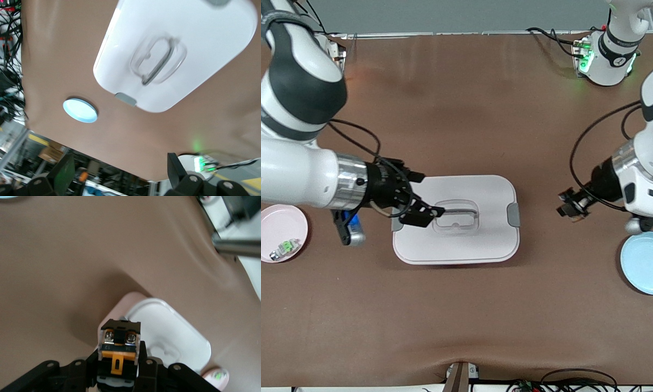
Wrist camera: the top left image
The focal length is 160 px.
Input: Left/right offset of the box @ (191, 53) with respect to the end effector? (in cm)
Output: Right 13 cm
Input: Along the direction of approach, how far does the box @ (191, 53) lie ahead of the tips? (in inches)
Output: 6 in
